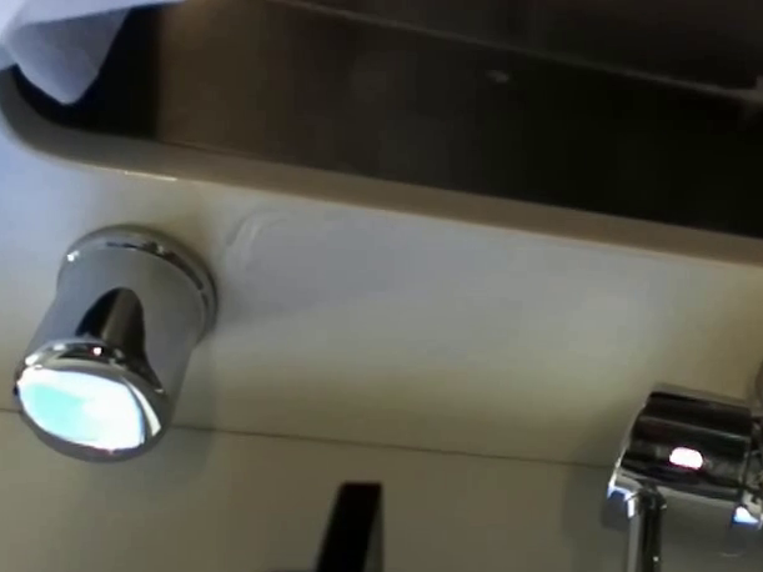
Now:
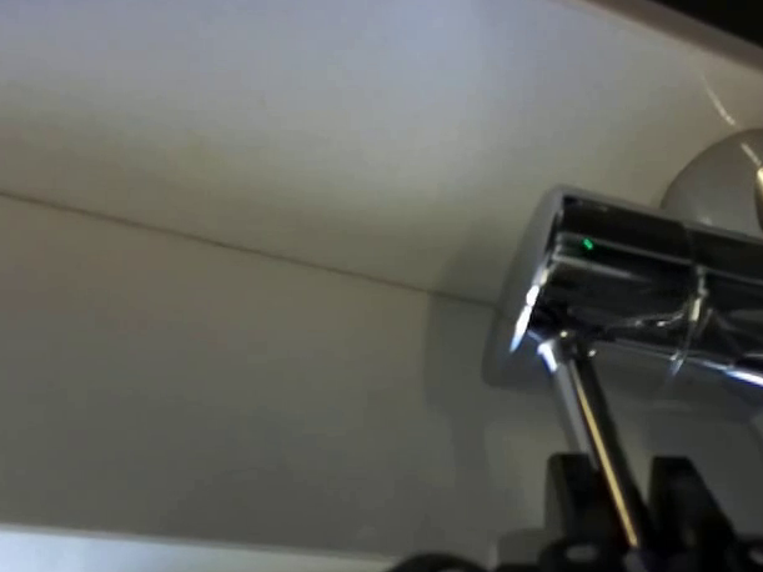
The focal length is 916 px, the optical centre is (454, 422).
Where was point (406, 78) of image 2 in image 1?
[538, 321]
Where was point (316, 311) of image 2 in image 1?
[488, 492]
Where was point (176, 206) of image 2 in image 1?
[381, 426]
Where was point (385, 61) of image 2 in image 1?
[521, 313]
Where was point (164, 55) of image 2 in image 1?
[367, 333]
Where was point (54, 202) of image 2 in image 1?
[298, 434]
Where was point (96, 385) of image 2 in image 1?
hidden
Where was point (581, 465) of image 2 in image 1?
moved
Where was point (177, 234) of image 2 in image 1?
[383, 444]
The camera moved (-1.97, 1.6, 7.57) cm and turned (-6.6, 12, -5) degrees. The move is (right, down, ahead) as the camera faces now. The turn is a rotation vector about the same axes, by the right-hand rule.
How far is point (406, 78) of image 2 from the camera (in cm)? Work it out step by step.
In image 1: (538, 321)
Lens distortion: small
With the camera's turn undone = (538, 321) rotated by (6.6, -12, 5) degrees = (359, 211)
Disparity in y = 211 - 78 = 133 px
Pixels from centre = 211 - 422 = -211 px
Depth = (focal length * move down - pixels from centre * move ahead) / disparity = (916 * 1.6 - (-211) * 7.57) / 133 = (1465.6 - (-1597.27)) / 133 = 3062.87 / 133 = 23.0 cm
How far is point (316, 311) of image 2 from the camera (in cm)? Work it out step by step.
In image 1: (488, 492)
Lens distortion: small
With the camera's turn undone = (488, 492) rotated by (6.6, -12, 5) degrees = (293, 381)
Disparity in y = 381 - 311 = 70 px
Pixels from centre = 381 - 422 = -41 px
Depth = (focal length * move down - pixels from centre * move ahead) / disparity = (916 * 1.6 - (-41) * 7.57) / 70 = (1465.6 - (-310.37)) / 70 = 1775.97 / 70 = 25.4 cm
